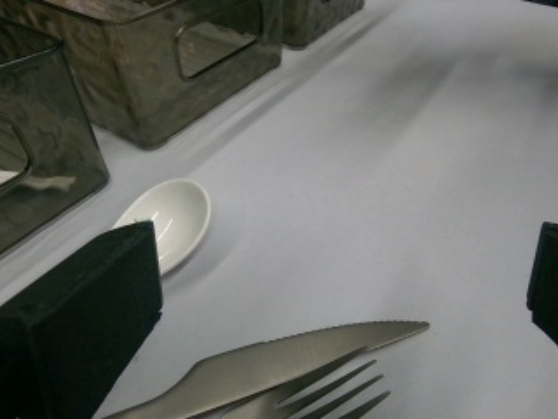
Query: If you measured straight from the fork at pixel (333, 397) to the white spoon at pixel (170, 217) with a ruler, what would you get? (Unit: meters) Number only.
Result: 0.111
Query: farther from camera: the steel knife at pixel (290, 358) or the spot at pixel (44, 149)?
Result: spot at pixel (44, 149)
Query: Which is at less depth: the spot at pixel (459, 208) or the fork at pixel (333, 397)?
Result: fork at pixel (333, 397)
